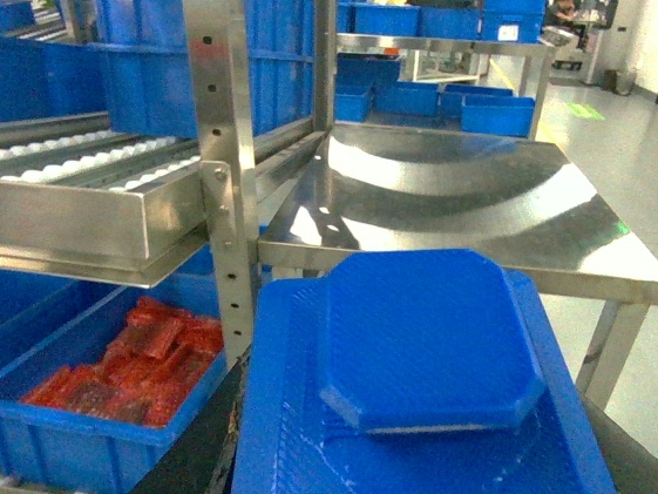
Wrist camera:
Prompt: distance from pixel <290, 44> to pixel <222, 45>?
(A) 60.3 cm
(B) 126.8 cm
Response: A

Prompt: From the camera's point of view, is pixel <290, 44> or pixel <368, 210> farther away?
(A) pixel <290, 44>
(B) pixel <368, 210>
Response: A

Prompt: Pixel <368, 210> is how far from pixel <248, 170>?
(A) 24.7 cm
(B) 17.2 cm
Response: A

